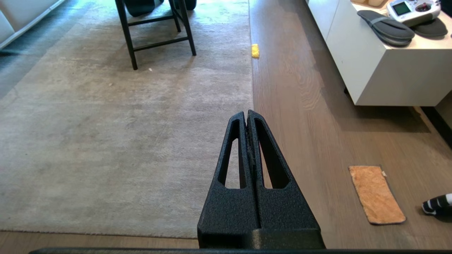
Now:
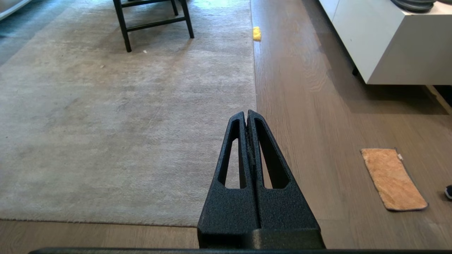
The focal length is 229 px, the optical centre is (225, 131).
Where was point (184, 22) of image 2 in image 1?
[187, 40]
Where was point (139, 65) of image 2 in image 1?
[145, 83]
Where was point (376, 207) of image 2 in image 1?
[360, 221]
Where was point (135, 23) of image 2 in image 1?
[140, 40]
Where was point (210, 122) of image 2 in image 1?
[212, 140]
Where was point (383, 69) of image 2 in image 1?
[370, 93]
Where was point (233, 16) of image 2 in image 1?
[233, 32]
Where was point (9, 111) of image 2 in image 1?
[27, 128]
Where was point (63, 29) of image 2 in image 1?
[73, 46]
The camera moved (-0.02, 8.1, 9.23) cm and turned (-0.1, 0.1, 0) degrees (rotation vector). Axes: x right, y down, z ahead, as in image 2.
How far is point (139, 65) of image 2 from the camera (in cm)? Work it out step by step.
Same point in image 1: (145, 83)
Lens distortion: small
Without the rotation = (145, 83) rotated by (0.1, -0.1, 0) degrees = (145, 83)
Disparity in y = 83 - 65 = 18 px
Pixels from centre = 83 - 131 = -48 px
Depth = (focal length × move down - pixels from centre × move ahead) / disparity = (229 × 8.1 - (-48) × 9.23) / 18 = (1854.9 - (-443.04)) / 18 = 2297.94 / 18 = 127.7 cm
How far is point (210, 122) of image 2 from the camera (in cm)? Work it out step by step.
Same point in image 1: (212, 140)
Lens distortion: small
Without the rotation = (212, 140) rotated by (0.1, -0.1, 0) degrees = (212, 140)
Disparity in y = 140 - 122 = 18 px
Pixels from centre = 140 - 131 = 9 px
Depth = (focal length × move down - pixels from centre × move ahead) / disparity = (229 × 8.1 - 9 × 9.23) / 18 = (1854.9 - 83.07) / 18 = 1771.83 / 18 = 98.4 cm
